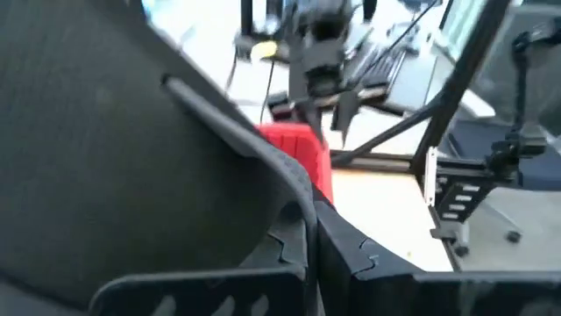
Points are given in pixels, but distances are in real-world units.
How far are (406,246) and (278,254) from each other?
2.155 ft

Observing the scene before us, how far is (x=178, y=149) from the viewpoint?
0.394 feet

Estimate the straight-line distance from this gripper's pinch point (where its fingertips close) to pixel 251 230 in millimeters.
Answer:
34

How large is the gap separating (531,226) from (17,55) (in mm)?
2370

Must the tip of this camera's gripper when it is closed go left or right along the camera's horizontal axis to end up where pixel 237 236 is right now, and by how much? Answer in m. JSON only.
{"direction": "left", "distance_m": 0.031}

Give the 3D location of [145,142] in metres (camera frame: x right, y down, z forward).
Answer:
(-0.056, -0.007, 0.116)

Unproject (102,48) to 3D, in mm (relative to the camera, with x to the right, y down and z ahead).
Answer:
(-69, -43, 107)

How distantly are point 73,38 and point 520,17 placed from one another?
173.6cm

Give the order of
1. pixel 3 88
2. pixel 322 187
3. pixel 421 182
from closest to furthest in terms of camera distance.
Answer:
1. pixel 3 88
2. pixel 322 187
3. pixel 421 182

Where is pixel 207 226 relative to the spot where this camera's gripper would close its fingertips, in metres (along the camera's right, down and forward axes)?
(-0.044, 0.010, 0.017)

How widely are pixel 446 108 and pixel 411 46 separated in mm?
841

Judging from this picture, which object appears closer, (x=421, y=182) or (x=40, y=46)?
(x=40, y=46)

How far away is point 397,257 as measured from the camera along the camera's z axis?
6.5 centimetres

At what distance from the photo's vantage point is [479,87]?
1431mm

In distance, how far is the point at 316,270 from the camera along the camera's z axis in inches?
3.39

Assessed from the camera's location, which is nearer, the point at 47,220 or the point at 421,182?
the point at 47,220

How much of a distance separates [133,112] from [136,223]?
0.04 metres

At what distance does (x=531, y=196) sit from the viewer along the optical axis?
193.9 cm

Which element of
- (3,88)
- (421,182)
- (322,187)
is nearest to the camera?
(3,88)

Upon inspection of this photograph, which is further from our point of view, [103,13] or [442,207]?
[442,207]

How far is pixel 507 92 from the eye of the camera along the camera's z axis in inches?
55.28

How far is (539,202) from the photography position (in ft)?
6.25

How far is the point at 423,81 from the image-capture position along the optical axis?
3.627ft

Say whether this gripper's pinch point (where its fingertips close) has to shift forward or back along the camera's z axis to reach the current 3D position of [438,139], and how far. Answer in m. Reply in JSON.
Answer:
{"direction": "forward", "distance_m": 0.614}

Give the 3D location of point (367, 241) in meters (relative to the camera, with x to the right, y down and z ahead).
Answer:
(0.022, 0.021, 0.072)

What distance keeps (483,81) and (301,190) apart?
5.678ft

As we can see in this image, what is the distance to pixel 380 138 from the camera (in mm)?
740
